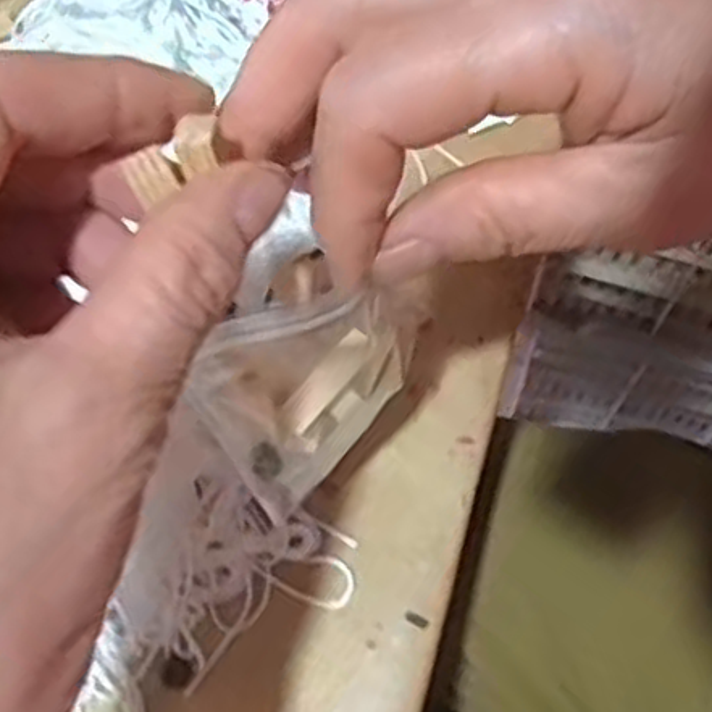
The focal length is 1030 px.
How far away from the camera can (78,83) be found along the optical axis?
183mm

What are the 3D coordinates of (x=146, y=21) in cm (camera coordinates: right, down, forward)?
(-7.5, -12.1, 37.4)

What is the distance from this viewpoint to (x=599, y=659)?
442mm

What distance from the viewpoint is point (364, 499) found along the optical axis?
0.34 m

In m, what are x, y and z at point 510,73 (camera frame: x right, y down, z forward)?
(0.027, -0.050, 0.177)

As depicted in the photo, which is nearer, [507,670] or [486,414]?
[486,414]

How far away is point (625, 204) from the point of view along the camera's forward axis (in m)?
0.19

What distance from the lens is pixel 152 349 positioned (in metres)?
0.17

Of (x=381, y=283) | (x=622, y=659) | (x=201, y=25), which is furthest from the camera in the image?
(x=622, y=659)

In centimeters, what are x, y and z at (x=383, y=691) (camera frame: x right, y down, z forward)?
(0.9, 10.4, 32.6)

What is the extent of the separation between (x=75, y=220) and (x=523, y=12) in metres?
0.10

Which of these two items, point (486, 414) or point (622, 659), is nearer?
point (486, 414)

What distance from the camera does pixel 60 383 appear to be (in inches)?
6.55

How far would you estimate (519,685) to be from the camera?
1.490 feet

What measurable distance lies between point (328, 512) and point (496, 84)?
19.8 centimetres

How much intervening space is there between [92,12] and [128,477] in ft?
0.82

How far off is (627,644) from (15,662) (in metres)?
0.34

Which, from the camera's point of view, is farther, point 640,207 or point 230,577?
point 230,577

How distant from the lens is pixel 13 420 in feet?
0.53

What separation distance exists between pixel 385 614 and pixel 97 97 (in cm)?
20.3

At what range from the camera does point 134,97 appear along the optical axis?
191 mm

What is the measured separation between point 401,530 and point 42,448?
0.19m

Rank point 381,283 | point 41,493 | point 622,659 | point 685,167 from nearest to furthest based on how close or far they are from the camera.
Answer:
point 41,493 → point 685,167 → point 381,283 → point 622,659
